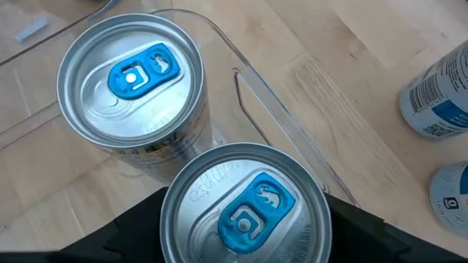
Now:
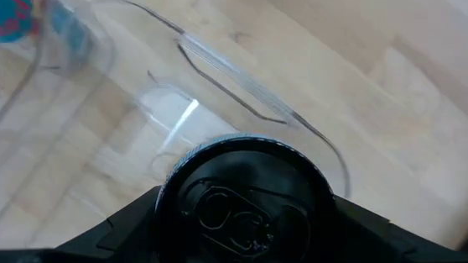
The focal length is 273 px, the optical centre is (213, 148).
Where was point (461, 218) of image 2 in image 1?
out of view
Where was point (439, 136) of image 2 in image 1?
out of view
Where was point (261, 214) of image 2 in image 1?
moved
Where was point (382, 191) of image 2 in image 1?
out of view
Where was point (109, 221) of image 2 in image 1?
on the gripper
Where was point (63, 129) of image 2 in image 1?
out of view
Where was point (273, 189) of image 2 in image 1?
moved
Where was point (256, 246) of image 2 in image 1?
moved
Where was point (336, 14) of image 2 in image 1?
out of view
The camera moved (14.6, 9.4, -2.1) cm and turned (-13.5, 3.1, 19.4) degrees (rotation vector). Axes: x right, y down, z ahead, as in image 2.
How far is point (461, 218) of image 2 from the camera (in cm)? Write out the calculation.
Match in image 1: out of view, so can't triangulate
Depth by eye ≈ 23.6 cm
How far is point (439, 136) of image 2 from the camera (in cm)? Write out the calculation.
Match in image 1: out of view, so can't triangulate
Depth by eye ≈ 23.7 cm
